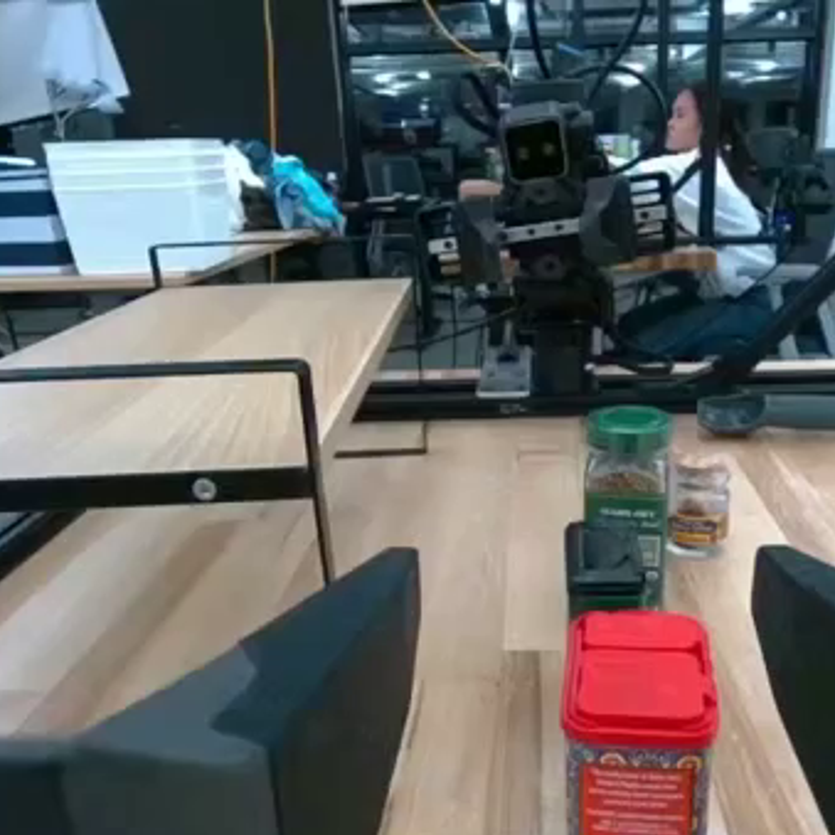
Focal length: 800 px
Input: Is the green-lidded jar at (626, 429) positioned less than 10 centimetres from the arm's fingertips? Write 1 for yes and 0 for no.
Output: 0
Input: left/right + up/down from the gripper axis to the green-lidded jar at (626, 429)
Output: 4.0 centimetres to the right; 7.3 centimetres down
